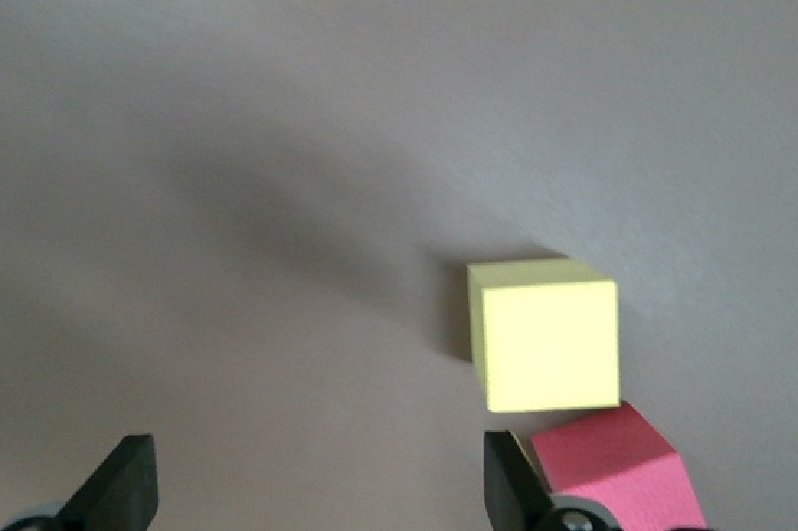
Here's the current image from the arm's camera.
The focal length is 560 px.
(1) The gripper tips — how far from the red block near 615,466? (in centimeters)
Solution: 18.5 centimeters
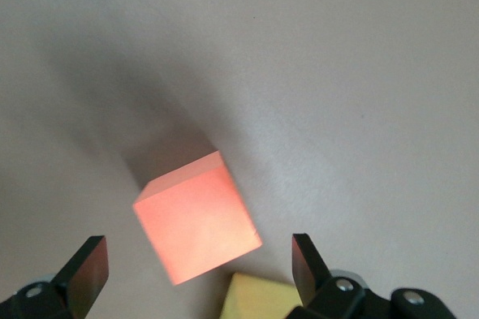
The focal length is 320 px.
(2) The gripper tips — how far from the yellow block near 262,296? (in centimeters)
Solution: 11.4 centimeters
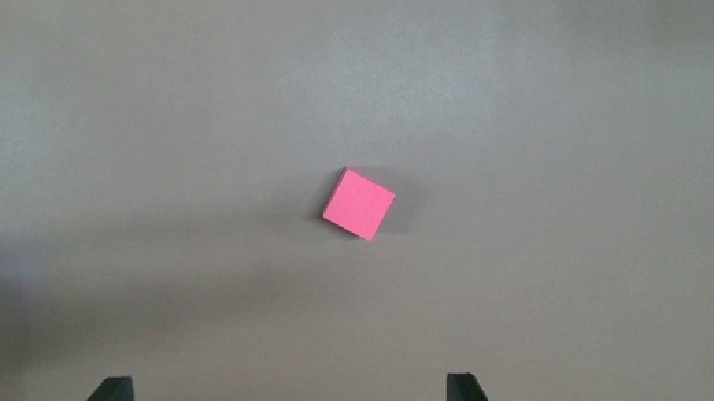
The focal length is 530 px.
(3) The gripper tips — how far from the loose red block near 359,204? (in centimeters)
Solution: 42.5 centimeters
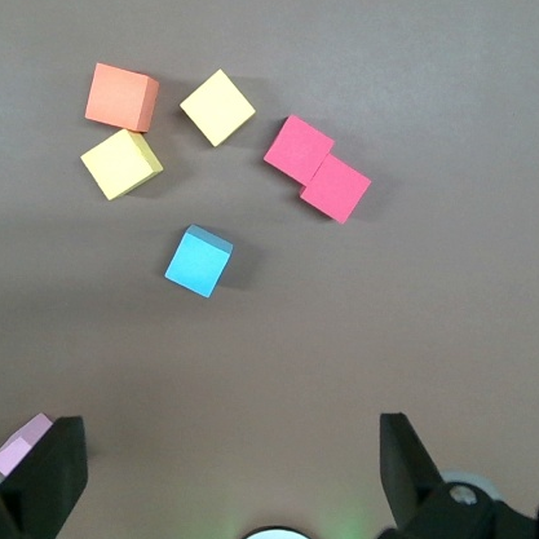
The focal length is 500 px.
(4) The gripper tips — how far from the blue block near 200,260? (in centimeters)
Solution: 43.2 centimeters
